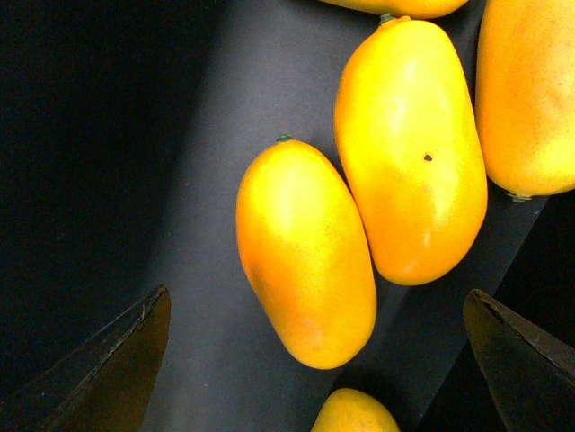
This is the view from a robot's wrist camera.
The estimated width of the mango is 0.056 meters.
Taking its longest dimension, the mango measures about 0.106 meters.
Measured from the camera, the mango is 0.145 meters away.
